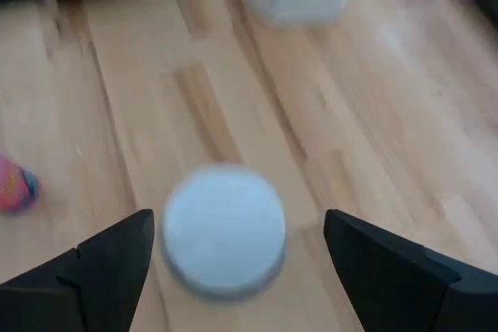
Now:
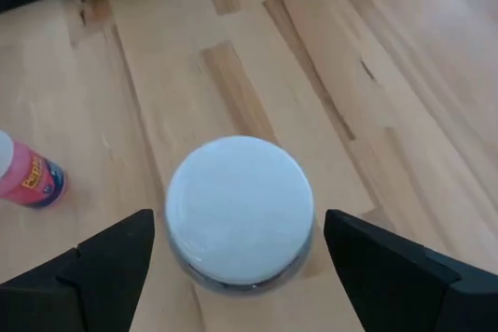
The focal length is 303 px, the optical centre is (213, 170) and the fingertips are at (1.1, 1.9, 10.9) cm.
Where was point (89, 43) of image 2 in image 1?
[64, 52]
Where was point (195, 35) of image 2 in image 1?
[168, 55]
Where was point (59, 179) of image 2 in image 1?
[33, 186]
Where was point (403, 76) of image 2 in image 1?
[351, 107]
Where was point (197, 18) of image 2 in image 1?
[170, 36]
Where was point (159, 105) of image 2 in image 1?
[131, 119]
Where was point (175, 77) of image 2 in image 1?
[148, 94]
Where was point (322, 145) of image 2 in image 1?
[279, 162]
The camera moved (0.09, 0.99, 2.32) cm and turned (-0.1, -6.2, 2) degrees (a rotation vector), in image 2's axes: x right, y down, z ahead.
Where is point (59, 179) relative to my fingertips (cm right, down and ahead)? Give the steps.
Same point in image 1: (33, 186)
Lens distortion: small
Corrected for the turn = (33, 186) rotated by (0.1, 6.2, -2) degrees = (75, 190)
Parallax in x = 75 − 59 = 16 px
Pixels from centre = 75 − 213 = -138 px
Depth = (focal length × move right − pixels from centre × move ahead) ÷ parallax = (303 × 0.09 − (-138) × 2.32) ÷ 16 = (27.27 − (-320.16)) ÷ 16 = 347.43 ÷ 16 = 21.7 cm
Right of the camera = (x − centre x) × depth ÷ focal length = (59 − 213) × 21.7 ÷ 303 = -11.0 cm
Down from the camera = (y − centre y) × depth ÷ focal length = (179 − 170) × 21.7 ÷ 303 = 0.6 cm
From the fingertips = (right, down, depth) − fingertips = (-11.0, 0.6, 21.7) − (1.1, 1.9, 10.9) = (-12.1, -1.3, 10.8) cm
Between the fingers? no
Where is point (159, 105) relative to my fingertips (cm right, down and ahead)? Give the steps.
Same point in image 1: (131, 119)
Lens distortion: small
Corrected for the turn = (131, 119) rotated by (0.1, 6.2, -2) degrees = (164, 122)
Parallax in y = 122 − 105 = 17 px
Pixels from centre = 122 − 170 = -48 px
Depth = (focal length × move down − pixels from centre × move ahead) ÷ parallax = (303 × 0.99 − (-48) × 2.32) ÷ 17 = (299.97 − (-111.36)) ÷ 17 = 411.33 ÷ 17 = 24.2 cm
Right of the camera = (x − centre x) × depth ÷ focal length = (159 − 213) × 24.2 ÷ 303 = -4.3 cm
Down from the camera = (y − centre y) × depth ÷ focal length = (105 − 170) × 24.2 ÷ 303 = -5.2 cm
From the fingertips = (right, down, depth) − fingertips = (-4.3, -5.2, 24.2) − (1.1, 1.9, 10.9) = (-5.4, -7.1, 13.3) cm
Between the fingers? no
